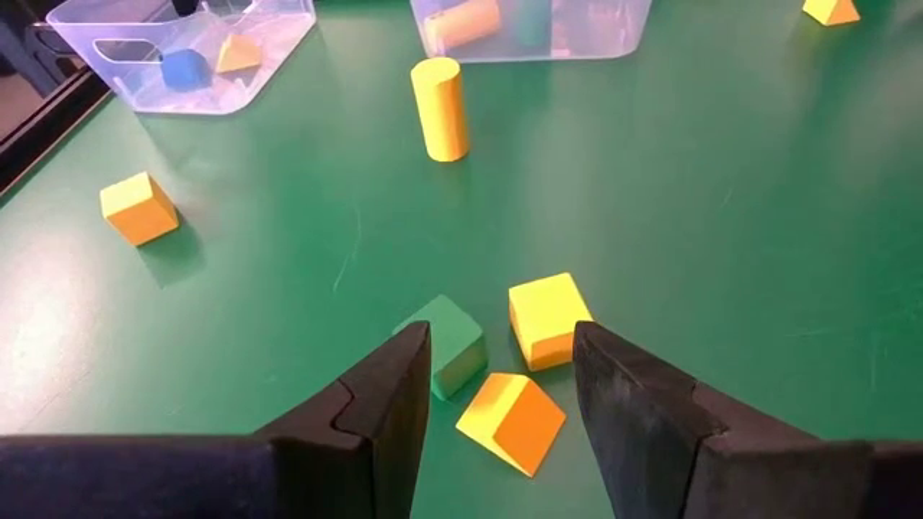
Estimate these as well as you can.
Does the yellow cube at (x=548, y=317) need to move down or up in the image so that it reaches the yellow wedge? Down
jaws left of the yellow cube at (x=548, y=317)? Yes
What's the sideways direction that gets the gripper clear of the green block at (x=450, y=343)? Right
